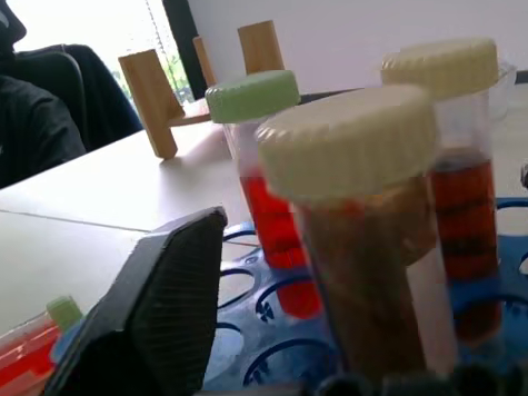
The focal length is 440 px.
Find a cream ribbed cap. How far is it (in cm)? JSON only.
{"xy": [345, 145], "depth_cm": 7.2}
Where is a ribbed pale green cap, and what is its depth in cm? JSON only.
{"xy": [258, 95], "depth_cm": 15.4}
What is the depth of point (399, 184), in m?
0.078
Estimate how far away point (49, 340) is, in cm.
22.3
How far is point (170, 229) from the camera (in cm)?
8.1
